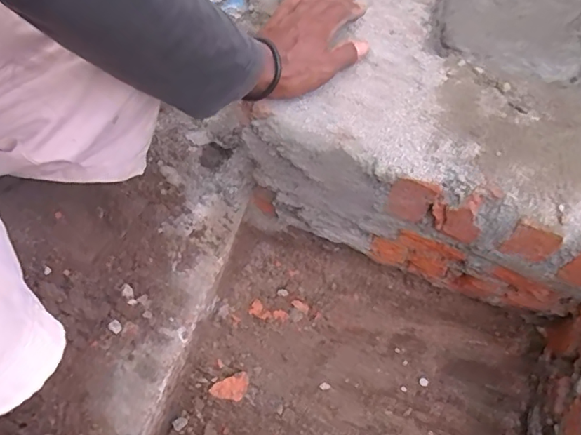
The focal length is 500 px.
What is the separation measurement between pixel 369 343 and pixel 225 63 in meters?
0.430

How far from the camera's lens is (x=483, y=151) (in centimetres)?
45.9

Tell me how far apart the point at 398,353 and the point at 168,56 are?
0.484 metres

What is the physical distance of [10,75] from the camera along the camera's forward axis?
0.398 metres

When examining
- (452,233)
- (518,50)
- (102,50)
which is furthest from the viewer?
(518,50)

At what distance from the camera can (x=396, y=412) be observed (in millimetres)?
647

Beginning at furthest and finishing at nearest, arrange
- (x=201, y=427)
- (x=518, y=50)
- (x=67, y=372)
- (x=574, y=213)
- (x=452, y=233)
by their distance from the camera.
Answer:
(x=518, y=50)
(x=201, y=427)
(x=67, y=372)
(x=452, y=233)
(x=574, y=213)

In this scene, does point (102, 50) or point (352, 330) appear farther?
point (352, 330)

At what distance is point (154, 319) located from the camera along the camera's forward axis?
1.948 feet

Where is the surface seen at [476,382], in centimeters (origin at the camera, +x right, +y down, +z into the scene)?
(23.6, 21.0, 63.9)

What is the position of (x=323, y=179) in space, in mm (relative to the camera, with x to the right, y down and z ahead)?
(34, -39, 513)

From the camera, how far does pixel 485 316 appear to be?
0.663 metres

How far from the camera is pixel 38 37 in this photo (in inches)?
15.98

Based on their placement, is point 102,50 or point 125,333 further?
point 125,333

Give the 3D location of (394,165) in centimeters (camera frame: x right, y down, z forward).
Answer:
(9.5, -4.7, 45.8)

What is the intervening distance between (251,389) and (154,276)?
0.642 feet

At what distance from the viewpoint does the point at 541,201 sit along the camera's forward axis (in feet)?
1.443

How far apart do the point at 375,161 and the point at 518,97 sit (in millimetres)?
150

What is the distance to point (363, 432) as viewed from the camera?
63.8 cm

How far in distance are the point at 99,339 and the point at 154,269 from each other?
100 mm

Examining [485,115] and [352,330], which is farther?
[352,330]

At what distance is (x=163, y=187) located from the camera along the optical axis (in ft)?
2.116

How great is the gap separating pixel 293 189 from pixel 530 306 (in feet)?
0.977
